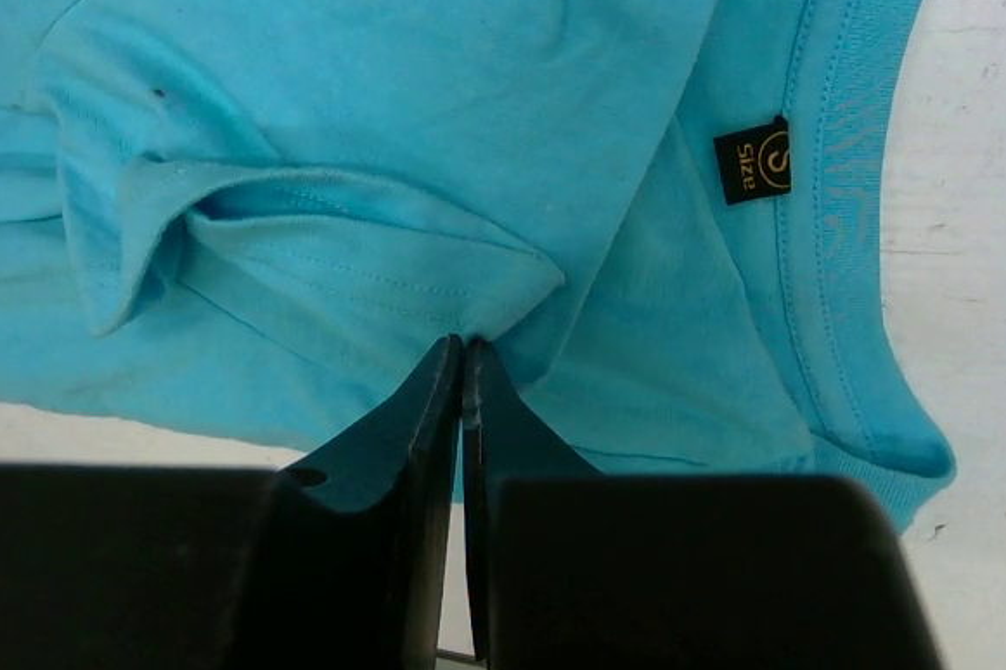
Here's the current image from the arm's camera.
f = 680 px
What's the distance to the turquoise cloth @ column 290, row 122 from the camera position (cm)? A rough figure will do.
Depth: 18 centimetres.

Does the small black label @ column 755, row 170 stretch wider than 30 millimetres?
no

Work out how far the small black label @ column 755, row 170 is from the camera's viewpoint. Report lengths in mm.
The camera is 156 millimetres from the small black label @ column 755, row 170.

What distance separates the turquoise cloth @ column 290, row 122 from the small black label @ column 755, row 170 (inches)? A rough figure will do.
Looks like 5 inches.

